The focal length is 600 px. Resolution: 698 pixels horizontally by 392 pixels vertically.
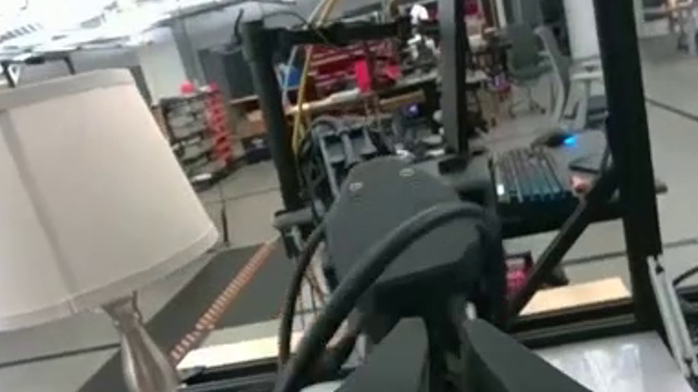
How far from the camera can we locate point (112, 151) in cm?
58.4

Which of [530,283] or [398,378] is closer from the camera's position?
[398,378]

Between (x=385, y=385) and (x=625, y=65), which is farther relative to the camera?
(x=625, y=65)

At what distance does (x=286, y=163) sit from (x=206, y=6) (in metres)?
4.614

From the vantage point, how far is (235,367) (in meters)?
0.956

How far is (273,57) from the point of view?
120.7 centimetres

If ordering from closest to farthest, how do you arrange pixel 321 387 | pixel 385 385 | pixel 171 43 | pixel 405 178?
pixel 385 385 → pixel 405 178 → pixel 321 387 → pixel 171 43

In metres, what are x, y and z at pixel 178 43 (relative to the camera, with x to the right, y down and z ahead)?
(-1.469, -1.316, 5.370)

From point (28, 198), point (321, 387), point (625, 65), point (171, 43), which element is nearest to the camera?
point (28, 198)

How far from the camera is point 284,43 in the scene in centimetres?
121.8

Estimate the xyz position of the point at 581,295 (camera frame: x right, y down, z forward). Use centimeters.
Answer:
(33.3, 14.3, 82.0)

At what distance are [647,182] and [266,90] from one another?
75.2 cm

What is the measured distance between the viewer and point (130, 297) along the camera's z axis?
0.684m

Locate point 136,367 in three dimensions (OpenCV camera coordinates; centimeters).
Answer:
(-24.3, 19.7, 68.3)

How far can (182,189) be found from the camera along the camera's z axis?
0.653 meters

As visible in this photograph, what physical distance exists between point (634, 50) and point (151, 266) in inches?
22.60

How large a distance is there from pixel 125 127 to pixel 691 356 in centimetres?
67.8

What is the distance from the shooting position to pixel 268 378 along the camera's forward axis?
0.904 metres

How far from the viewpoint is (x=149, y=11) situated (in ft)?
17.509

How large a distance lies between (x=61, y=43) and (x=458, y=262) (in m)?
5.623

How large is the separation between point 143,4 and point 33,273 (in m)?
5.265

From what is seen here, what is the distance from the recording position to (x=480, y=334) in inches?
3.67

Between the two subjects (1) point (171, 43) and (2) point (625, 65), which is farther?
(1) point (171, 43)
